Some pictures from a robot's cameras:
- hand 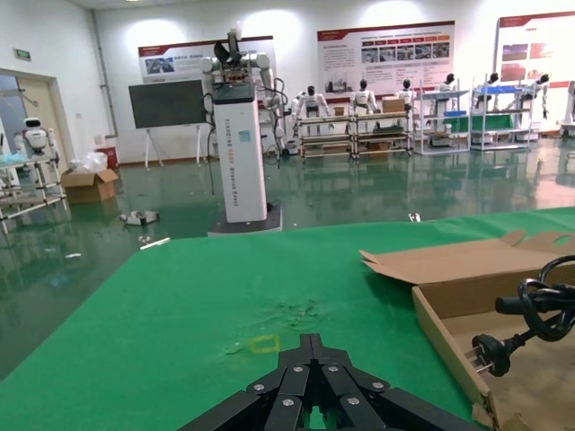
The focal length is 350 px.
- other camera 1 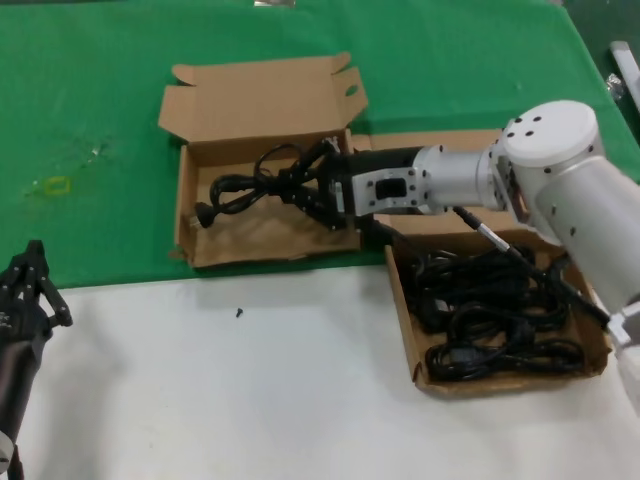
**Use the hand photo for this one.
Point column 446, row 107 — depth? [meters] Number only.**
5.85

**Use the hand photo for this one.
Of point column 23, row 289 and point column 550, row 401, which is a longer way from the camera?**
point column 23, row 289

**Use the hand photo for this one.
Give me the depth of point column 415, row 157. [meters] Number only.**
5.43

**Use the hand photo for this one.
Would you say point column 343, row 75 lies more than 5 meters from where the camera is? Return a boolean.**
True

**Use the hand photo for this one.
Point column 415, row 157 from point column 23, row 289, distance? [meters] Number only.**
5.07

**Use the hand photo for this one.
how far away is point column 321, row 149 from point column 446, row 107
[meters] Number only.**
2.21

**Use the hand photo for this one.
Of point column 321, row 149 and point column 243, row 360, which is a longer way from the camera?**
point column 321, row 149

